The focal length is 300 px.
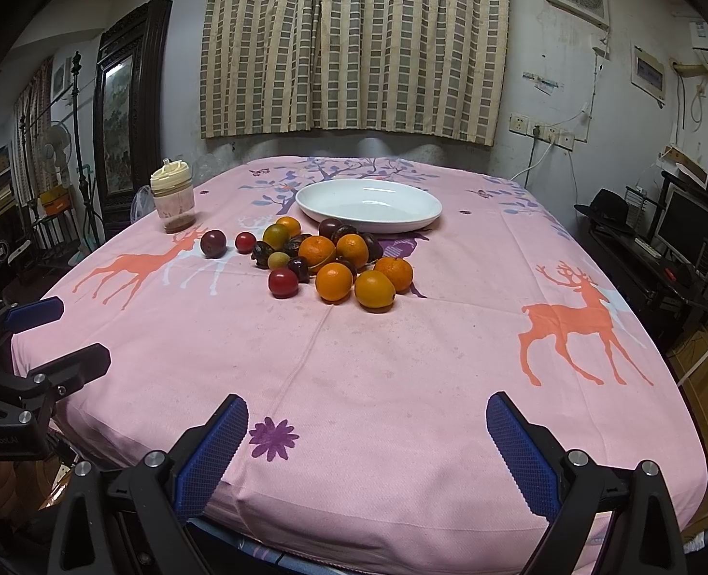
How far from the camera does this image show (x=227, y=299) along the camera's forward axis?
12.08 inches

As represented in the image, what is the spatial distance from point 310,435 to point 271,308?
0.153 m

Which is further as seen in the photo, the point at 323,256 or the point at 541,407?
the point at 323,256

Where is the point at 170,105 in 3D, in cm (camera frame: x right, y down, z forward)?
(-109.1, -110.3, 126.3)

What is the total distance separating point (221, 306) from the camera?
0.964ft

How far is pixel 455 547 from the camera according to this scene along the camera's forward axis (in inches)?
4.29

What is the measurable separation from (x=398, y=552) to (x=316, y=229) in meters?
0.419

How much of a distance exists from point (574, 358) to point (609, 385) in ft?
0.160

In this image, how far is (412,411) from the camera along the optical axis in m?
0.190

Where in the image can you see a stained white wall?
(550, 56)

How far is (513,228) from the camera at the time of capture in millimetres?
486

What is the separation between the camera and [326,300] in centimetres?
30.6

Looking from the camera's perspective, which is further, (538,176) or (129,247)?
(538,176)

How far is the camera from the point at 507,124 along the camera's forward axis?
42.10 inches

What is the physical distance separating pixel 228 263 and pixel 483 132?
1126mm

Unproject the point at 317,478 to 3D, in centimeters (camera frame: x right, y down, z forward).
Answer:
(-2.2, 10.8, 14.4)

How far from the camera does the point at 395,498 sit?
133 millimetres

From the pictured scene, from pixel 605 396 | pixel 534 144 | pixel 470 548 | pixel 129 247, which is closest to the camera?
pixel 470 548
